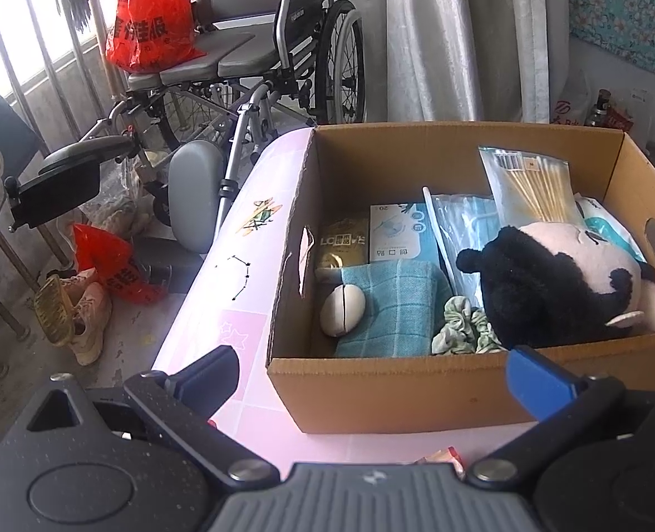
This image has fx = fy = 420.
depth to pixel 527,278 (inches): 10
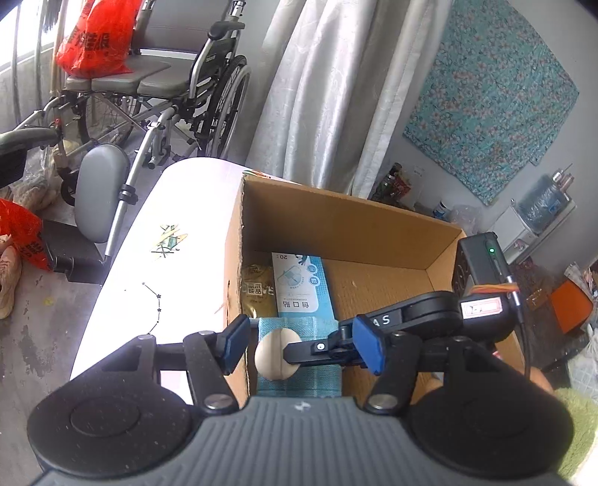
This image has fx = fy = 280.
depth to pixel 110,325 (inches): 10
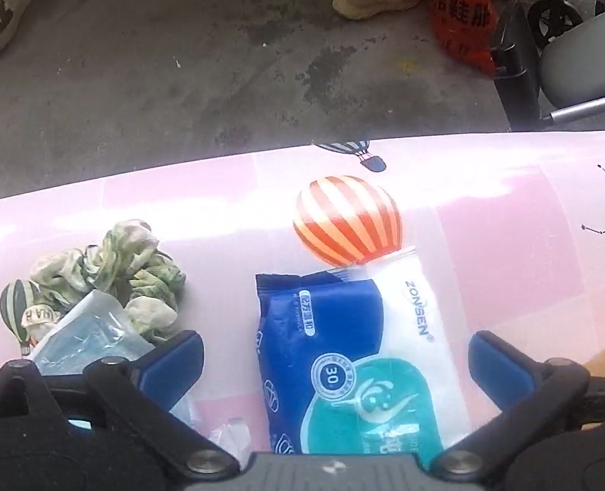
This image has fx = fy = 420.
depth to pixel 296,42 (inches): 34
